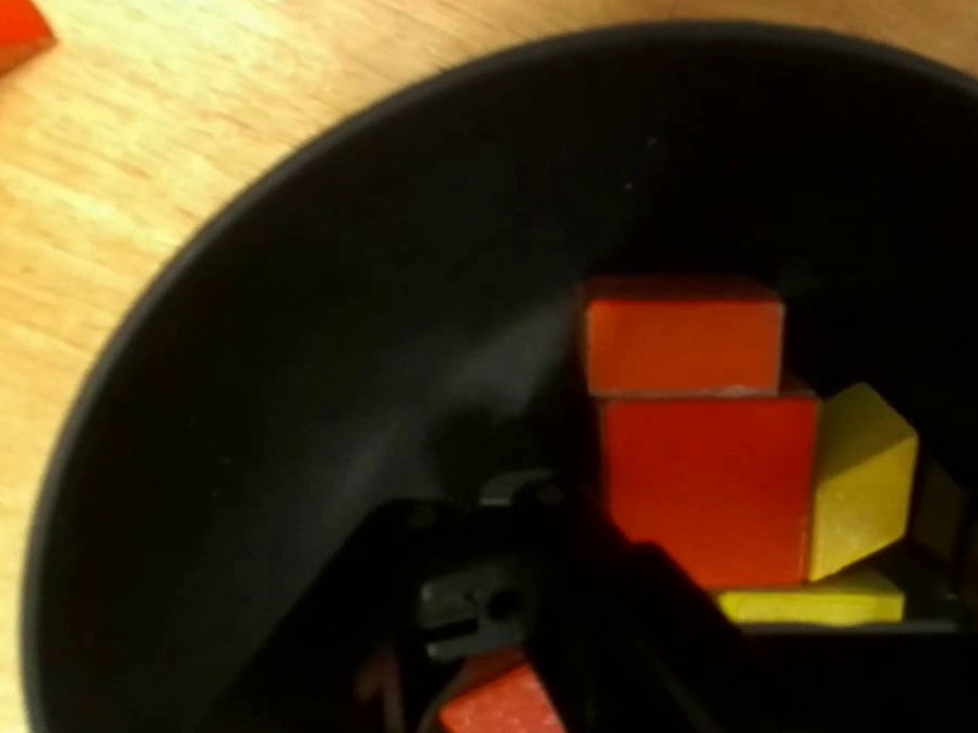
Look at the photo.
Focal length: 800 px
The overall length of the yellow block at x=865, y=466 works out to 3.2 cm.
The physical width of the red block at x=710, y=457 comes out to 3.6 cm.
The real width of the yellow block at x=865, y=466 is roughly 1.8 cm.
